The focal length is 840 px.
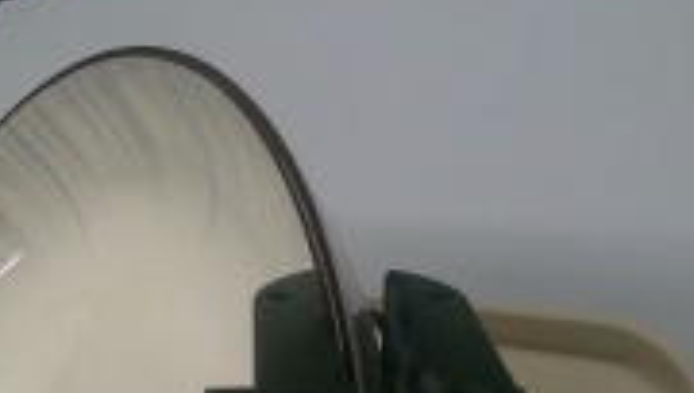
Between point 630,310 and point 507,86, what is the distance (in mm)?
107

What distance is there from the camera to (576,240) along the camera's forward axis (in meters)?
0.261

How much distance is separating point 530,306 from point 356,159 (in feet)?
0.376

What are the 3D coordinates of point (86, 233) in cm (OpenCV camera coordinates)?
(-5.5, 0.8, 17.2)

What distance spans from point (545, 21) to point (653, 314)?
13.3 cm

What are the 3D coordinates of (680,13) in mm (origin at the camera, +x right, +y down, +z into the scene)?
(109, -60, 295)

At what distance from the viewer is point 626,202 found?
0.260 meters

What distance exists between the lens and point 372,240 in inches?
11.93

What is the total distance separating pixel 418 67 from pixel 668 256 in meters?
0.138

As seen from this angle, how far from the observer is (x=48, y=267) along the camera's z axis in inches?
6.97

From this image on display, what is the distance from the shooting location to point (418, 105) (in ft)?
1.092

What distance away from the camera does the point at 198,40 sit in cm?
45.0

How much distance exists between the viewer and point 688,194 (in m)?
0.252

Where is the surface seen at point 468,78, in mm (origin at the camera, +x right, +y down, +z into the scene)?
(45, -43, 327)

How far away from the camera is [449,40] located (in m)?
0.347

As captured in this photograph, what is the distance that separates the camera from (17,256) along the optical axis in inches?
7.09
